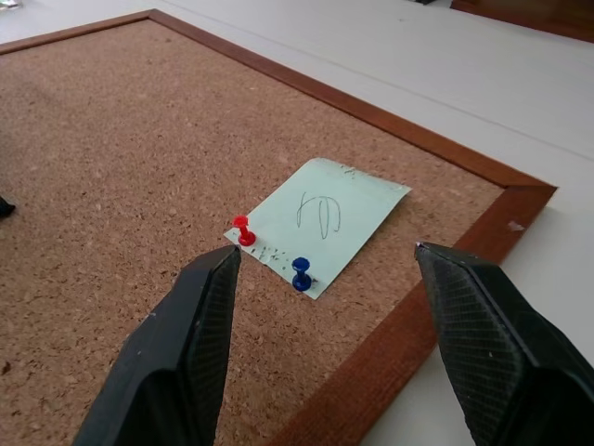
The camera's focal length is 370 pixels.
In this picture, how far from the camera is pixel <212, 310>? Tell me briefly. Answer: 73 millimeters.
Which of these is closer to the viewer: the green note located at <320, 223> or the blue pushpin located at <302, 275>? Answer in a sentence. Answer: That would be the blue pushpin.
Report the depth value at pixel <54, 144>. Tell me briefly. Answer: Depth: 205 millimeters.
